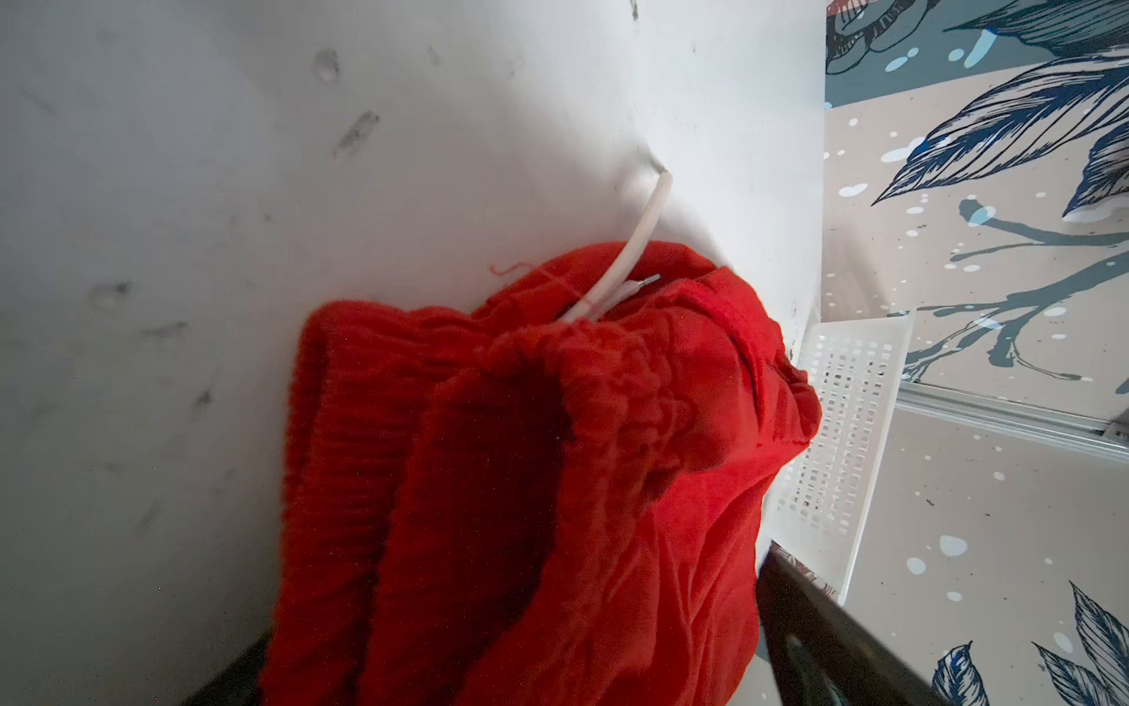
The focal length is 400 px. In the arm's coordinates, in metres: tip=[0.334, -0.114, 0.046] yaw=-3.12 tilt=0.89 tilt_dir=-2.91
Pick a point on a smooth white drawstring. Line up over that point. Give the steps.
Smooth white drawstring: at (630, 250)
Where the gripper would land: (461, 505)
Gap right in the image ≈ 0.058 m
Gap up in the image ≈ 0.065 m
Image right, in the arm's axes = (cos(yaw), sin(yaw)) = (cos(-3.12), sin(-3.12)) = (-1.000, -0.022)
Image up, in the arm's axes = (-sin(yaw), cos(yaw)) = (0.022, -1.000)
Move = gap right × image right + gap up × image up = 0.058 × (-1.000, -0.022) + 0.065 × (0.022, -1.000) = (-0.057, -0.066) m
Target = tip + move = (0.334, -0.114) + (-0.057, -0.066) = (0.277, -0.180) m
Length of the move = √((-0.057)² + (-0.066)²) = 0.087 m
Already lined up (within 0.02 m)? 0.087 ≥ 0.02, so no
